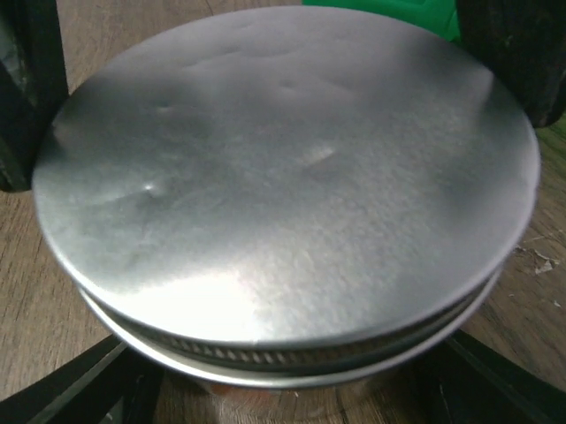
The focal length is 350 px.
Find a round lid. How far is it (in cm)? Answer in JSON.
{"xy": [271, 177], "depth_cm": 4.9}
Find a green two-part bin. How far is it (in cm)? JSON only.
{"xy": [433, 15], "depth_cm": 17.2}
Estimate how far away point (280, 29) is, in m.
0.073
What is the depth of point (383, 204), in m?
0.045
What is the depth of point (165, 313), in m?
0.039
